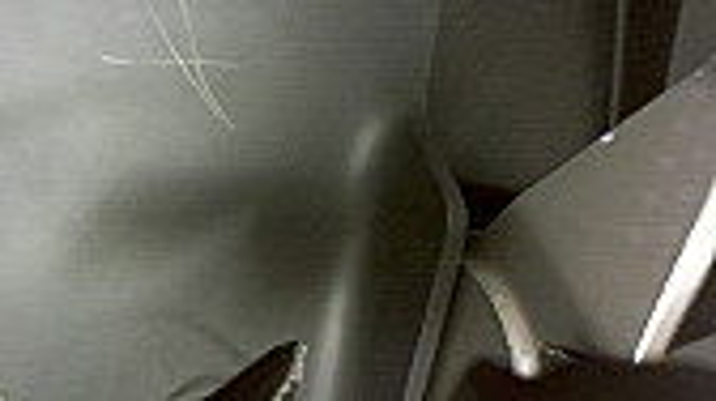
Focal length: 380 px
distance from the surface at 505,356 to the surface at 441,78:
15.3 cm
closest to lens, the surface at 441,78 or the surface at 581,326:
The surface at 581,326
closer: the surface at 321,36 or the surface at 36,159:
The surface at 36,159
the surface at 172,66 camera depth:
14.9 cm
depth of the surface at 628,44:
27.3 cm
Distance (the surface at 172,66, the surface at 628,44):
30.3 cm
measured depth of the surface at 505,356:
14.7 cm
